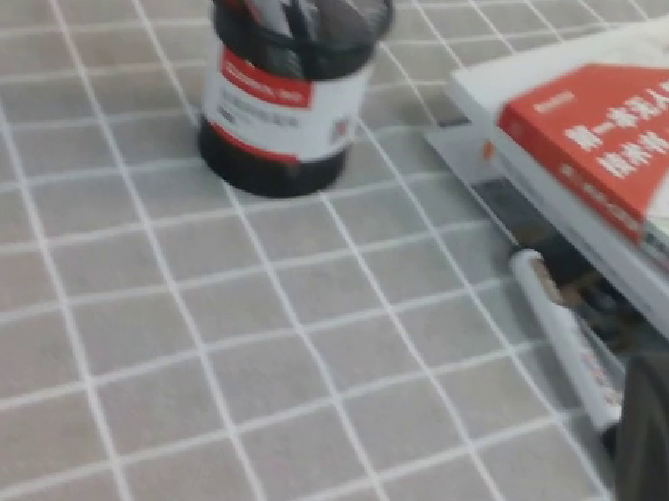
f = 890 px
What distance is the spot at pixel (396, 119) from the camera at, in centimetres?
53.4
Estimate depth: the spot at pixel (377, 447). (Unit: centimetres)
38.3
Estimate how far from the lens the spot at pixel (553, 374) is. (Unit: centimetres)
42.8
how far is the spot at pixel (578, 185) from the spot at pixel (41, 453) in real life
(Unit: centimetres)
28.4
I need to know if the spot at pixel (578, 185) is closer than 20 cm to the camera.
no
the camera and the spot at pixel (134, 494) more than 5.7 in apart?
yes
